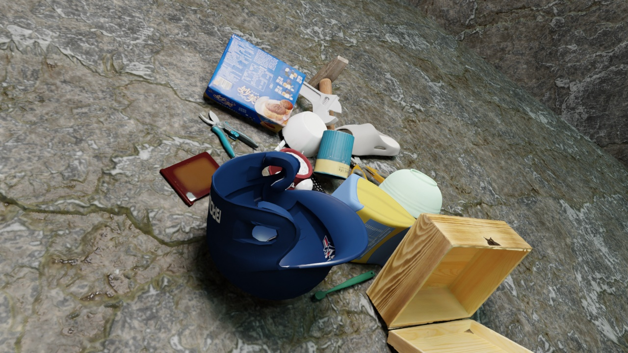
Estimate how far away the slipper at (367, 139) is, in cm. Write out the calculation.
Edges: (335, 128), (399, 152)
True size across the view ≈ 19.4 cm
Size in the image = √((399 - 335)² + (152 - 128)²) = 68 px
Focal length ≈ 450 px
Depth = focal length × true size / size in the image = 450 × 19.4 / 68 = 128.4 cm
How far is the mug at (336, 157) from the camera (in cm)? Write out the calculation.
Edges: (340, 131), (330, 177)
True size across the view ≈ 11.5 cm
Size in the image = √((340 - 330)² + (177 - 131)²) = 47 px
Depth = focal length × true size / size in the image = 450 × 11.5 / 47 = 110.1 cm
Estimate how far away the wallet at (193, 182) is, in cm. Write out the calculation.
Edges: (174, 190), (213, 158)
True size across the view ≈ 10.0 cm
Size in the image = √((213 - 174)² + (190 - 158)²) = 50 px
Depth = focal length × true size / size in the image = 450 × 10.0 / 50 = 90.0 cm
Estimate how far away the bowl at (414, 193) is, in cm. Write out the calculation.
Edges: (392, 172), (439, 213)
True size across the view ≈ 13.9 cm
Size in the image = √((439 - 392)² + (213 - 172)²) = 62 px
Depth = focal length × true size / size in the image = 450 × 13.9 / 62 = 100.9 cm
